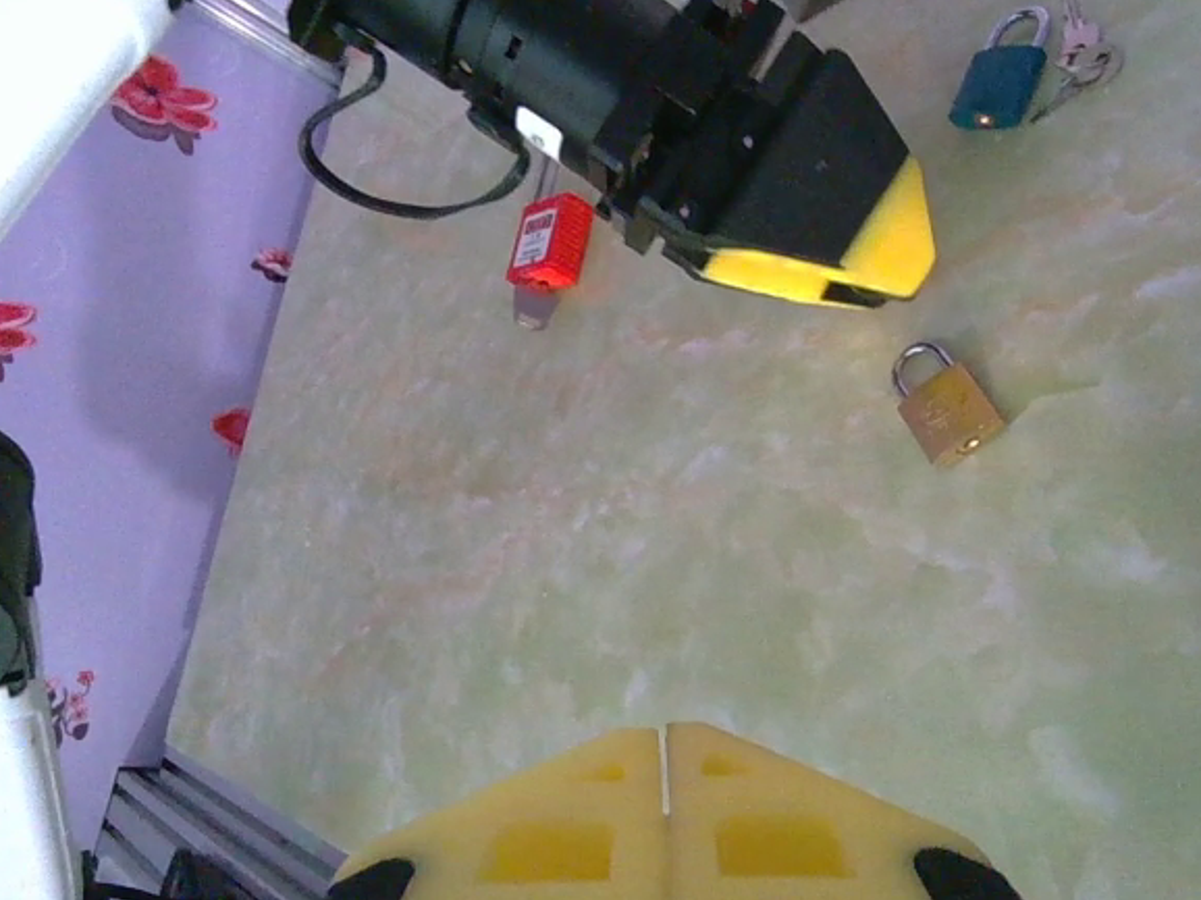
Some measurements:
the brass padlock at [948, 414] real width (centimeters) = 2.4
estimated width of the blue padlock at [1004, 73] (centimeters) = 2.4
